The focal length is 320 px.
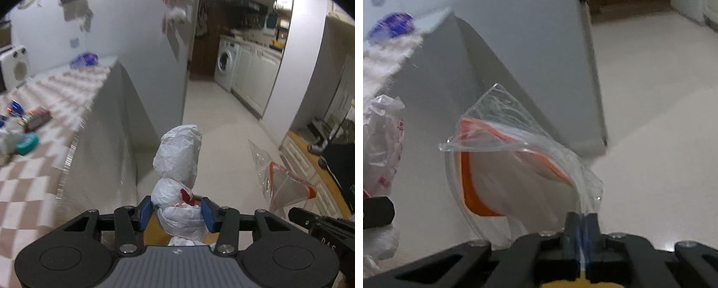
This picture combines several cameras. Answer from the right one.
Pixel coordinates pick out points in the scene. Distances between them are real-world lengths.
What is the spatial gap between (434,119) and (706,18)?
232.3cm

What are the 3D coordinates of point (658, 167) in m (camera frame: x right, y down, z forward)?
(0.463, 0.096, 1.209)

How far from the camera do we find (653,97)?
157.9cm

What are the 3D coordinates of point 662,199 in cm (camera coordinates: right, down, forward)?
(43.5, 20.1, 108.7)

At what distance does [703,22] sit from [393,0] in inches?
87.39

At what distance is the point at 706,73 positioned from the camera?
1637mm

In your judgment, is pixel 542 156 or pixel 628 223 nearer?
pixel 542 156

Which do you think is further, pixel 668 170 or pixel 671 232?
pixel 668 170

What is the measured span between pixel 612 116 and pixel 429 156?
1113 millimetres

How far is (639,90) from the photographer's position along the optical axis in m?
1.670

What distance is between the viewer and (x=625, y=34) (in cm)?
234.7

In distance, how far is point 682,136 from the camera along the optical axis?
51.56 inches

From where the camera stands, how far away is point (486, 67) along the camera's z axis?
112.3 centimetres

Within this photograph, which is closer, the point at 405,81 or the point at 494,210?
the point at 494,210

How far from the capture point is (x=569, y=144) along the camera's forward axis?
1.341m

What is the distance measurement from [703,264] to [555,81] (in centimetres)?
112.7

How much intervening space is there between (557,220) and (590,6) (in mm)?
3132

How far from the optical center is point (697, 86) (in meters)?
1.565

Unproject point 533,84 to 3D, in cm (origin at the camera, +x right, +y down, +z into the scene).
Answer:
(-2.8, -21.8, 117.1)

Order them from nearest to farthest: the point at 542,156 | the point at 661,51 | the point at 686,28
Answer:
1. the point at 542,156
2. the point at 661,51
3. the point at 686,28

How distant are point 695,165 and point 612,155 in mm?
352

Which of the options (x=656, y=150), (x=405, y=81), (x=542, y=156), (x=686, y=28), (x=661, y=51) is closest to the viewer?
(x=542, y=156)

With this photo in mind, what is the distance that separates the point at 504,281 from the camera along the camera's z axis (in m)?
0.069
